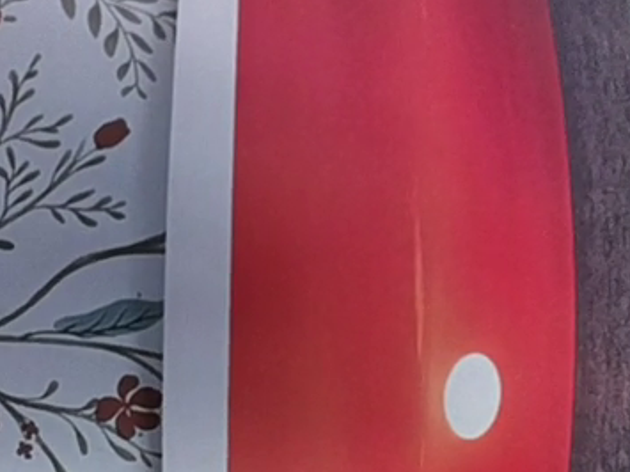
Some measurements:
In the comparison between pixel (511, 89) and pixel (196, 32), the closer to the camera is pixel (196, 32).
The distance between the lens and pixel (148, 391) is 13.9 centimetres.
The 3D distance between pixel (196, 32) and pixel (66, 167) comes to 5.2 centimetres.
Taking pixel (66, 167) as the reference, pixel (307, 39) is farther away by 3.2 centimetres.
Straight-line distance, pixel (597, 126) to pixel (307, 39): 13.1 centimetres.
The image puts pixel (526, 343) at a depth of 19.3 centimetres.
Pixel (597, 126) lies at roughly 22.8 centimetres from the camera.
